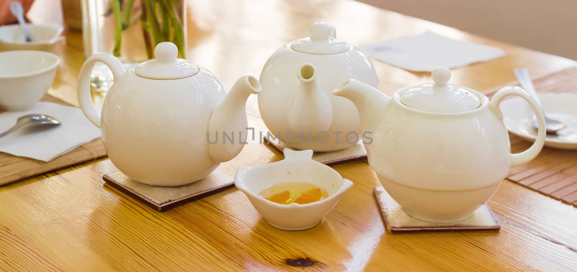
Question: How broad is the teaspoon near (532,92) (centimetres)? Roughly is fine. Spell it out.
Answer: three centimetres

Question: Tell me how wide the white teapot near (440,145) is. Answer in centimetres. Roughly is fine. Spell it out.
Answer: twenty centimetres

Question: Can you tell how far the small white dish near (292,174) is from the camera (centimetres)? Roughly is fine. Spell it out.
Answer: ninety centimetres

Question: How long is the small white dish near (292,174) from one end to the other (centimetres)? Roughly is fine. Spell it out.
Answer: twelve centimetres

Question: Could you tell me how long the teapot lid near (440,95) is in the real world (centimetres)? Roughly is fine. Spell it out.
Answer: eight centimetres

Question: How long is the square tile coaster near (170,193) from one end to the other (centimetres)? Roughly is fine. Spell it out.
Answer: fourteen centimetres

